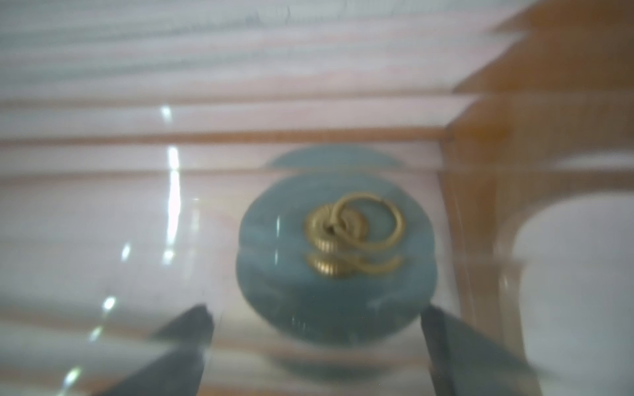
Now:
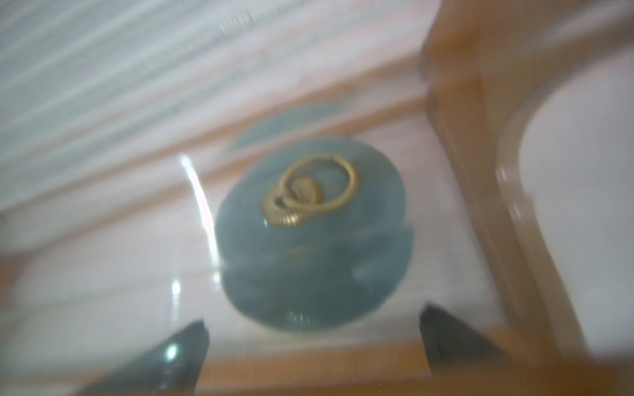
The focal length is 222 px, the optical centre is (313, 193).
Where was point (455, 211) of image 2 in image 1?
[439, 232]
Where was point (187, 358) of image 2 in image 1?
on the gripper
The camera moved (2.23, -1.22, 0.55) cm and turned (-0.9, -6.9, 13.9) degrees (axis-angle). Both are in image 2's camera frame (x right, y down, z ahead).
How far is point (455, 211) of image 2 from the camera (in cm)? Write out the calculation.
Same point in image 1: (439, 232)
Lens distortion: small
Without the rotation = (439, 232) rotated by (0.9, 6.9, -13.9) degrees = (483, 194)
Shift in x = 483 - 455 = 28 px
Pixels from centre = 483 - 313 = 170 px
Depth = (focal length × move right - pixels from centre × move ahead) / shift = (222 × 2.23 - 170 × 0.55) / 28 = (495.06 - 93.5) / 28 = 401.56 / 28 = 14.3 cm
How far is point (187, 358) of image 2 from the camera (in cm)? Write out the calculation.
Same point in image 1: it moves with the camera, so can't triangulate
Depth ≈ 8.1 cm
